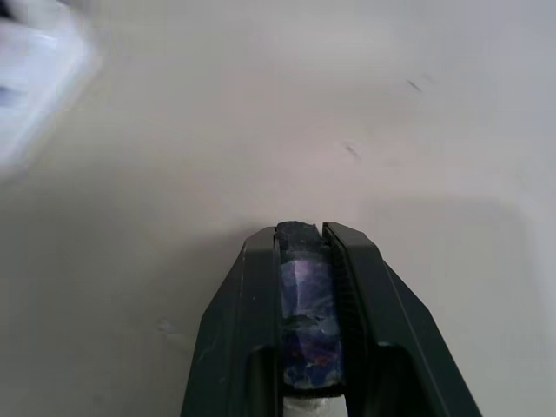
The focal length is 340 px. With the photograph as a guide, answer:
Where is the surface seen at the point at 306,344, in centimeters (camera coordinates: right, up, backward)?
(0.6, -2.6, -6.6)

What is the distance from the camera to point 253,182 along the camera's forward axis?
0.131 m

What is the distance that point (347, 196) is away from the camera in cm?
12.9

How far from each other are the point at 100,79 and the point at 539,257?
0.185 metres

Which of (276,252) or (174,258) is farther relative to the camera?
(174,258)

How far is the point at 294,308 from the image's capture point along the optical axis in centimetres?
7.0

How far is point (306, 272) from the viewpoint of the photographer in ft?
0.253

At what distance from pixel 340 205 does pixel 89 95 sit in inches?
4.41

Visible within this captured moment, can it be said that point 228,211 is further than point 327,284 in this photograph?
Yes

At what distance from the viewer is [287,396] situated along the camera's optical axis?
63mm

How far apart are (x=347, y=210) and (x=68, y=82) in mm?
126

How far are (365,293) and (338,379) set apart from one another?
1.7 centimetres

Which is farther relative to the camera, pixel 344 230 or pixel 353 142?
pixel 353 142

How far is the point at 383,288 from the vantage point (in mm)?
66

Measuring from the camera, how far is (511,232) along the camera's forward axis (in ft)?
0.404

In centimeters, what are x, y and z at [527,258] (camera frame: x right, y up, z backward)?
(9.0, -1.8, -11.9)

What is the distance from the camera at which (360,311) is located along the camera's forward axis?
6.2 cm

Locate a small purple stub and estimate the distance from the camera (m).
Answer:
[307,321], 0.069 m
